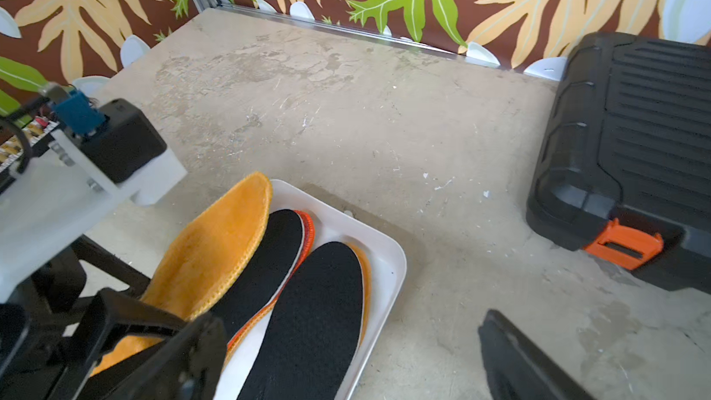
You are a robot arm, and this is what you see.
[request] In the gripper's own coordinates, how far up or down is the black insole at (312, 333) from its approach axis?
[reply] 0.148 metres down
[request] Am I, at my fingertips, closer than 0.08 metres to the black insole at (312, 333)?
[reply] No
